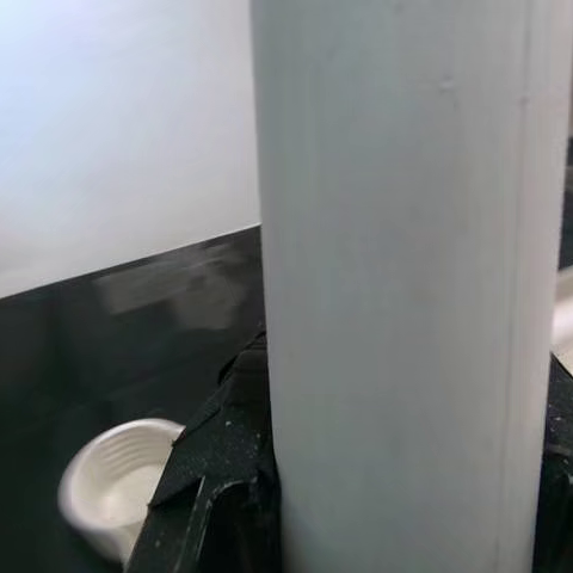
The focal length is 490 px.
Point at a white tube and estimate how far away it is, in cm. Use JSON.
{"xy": [412, 118], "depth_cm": 5.2}
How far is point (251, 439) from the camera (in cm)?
6.3
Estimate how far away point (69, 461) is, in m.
0.271
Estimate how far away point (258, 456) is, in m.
0.060
